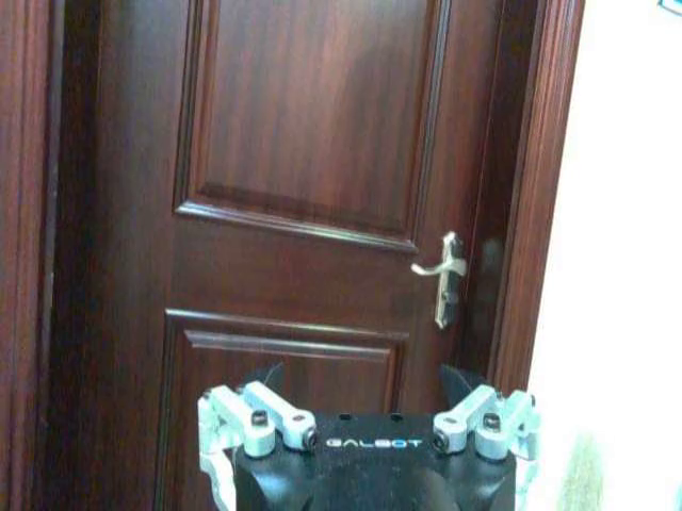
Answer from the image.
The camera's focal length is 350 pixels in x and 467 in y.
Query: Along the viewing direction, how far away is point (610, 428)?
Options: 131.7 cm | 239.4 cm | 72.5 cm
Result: 72.5 cm
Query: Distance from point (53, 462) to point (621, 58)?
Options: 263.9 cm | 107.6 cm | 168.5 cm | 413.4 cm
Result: 107.6 cm
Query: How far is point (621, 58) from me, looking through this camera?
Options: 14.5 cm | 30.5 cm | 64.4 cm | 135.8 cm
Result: 64.4 cm
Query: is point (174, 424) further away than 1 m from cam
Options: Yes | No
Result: No
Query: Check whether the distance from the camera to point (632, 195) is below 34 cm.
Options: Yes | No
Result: No
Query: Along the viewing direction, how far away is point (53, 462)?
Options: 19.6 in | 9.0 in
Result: 19.6 in
